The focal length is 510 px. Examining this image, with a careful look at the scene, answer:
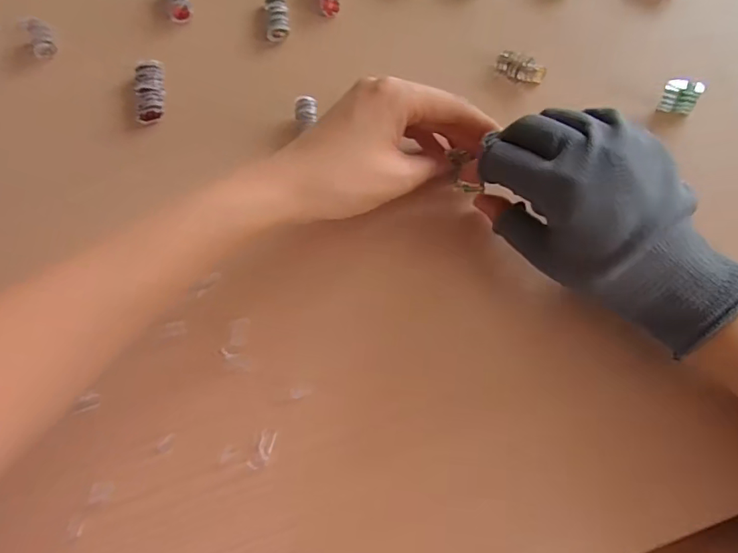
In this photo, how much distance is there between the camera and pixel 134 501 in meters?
0.266

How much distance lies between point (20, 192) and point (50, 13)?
0.512ft

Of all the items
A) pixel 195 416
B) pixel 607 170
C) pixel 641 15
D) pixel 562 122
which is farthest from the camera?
pixel 641 15

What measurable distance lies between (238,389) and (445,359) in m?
0.117

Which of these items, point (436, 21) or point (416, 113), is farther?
point (436, 21)

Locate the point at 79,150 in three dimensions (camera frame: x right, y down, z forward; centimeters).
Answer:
(-19.5, -8.6, 36.5)

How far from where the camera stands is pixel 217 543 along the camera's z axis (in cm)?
25.3

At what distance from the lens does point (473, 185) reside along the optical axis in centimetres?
30.7

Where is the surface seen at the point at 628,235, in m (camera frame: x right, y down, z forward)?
(0.119, -0.019, 0.223)

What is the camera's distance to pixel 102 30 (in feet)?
1.329

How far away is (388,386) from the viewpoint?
0.957 ft

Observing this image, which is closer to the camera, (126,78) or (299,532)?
(299,532)

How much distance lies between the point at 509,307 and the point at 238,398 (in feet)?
0.528

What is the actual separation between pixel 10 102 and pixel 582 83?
415 millimetres

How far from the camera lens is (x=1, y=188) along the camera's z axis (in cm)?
36.8

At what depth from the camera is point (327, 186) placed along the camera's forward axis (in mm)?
255

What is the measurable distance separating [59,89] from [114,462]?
27.6 centimetres

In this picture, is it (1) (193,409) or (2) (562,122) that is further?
(1) (193,409)

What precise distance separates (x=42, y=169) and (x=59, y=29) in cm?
12.6

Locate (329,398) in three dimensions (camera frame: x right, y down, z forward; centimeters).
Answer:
(-2.0, 6.7, 28.3)

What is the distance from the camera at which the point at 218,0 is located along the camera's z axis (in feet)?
1.353

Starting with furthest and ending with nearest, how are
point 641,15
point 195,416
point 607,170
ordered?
1. point 641,15
2. point 195,416
3. point 607,170

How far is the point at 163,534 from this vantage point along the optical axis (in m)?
0.258
